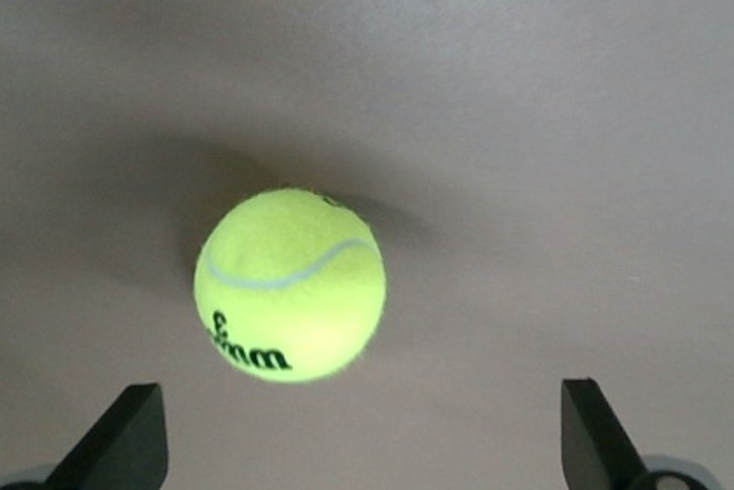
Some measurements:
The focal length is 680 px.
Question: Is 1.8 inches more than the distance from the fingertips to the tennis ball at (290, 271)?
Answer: No.

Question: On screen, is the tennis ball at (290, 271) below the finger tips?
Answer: No.

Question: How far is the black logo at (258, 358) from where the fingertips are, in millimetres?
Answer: About 72 millimetres.

